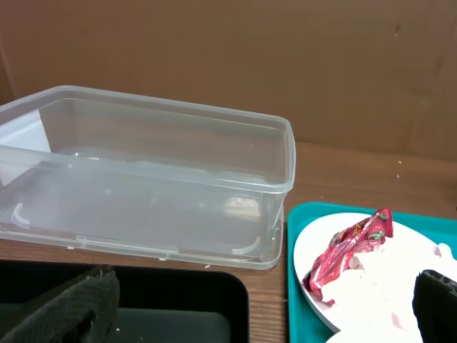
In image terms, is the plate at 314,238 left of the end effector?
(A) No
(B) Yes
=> (A) No
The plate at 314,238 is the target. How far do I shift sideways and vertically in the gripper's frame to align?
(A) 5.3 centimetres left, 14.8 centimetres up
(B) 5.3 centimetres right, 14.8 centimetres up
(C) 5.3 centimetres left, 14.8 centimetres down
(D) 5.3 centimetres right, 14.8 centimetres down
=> (D) 5.3 centimetres right, 14.8 centimetres down
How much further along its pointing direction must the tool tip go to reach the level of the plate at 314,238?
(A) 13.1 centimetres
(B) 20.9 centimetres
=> (B) 20.9 centimetres
